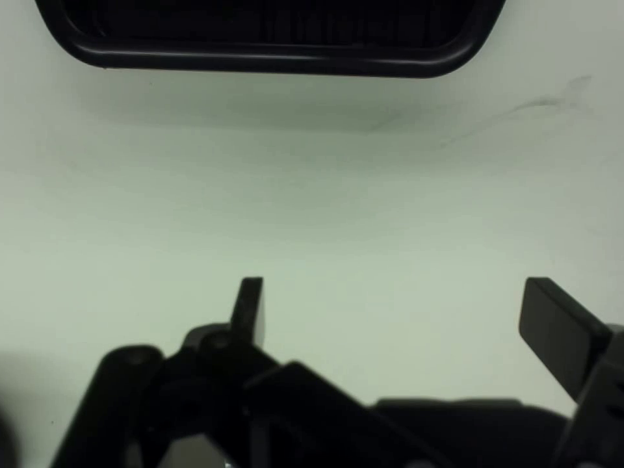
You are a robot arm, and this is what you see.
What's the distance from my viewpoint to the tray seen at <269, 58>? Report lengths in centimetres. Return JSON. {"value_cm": 25.4}
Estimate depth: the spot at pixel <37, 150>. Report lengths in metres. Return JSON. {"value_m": 0.292}
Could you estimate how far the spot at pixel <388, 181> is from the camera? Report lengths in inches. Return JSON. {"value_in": 11.5}
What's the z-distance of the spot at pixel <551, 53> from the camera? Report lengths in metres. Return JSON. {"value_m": 0.276}
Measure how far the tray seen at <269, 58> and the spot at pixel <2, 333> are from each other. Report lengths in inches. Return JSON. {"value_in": 9.9}
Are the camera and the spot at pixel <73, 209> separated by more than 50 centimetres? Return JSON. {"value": false}
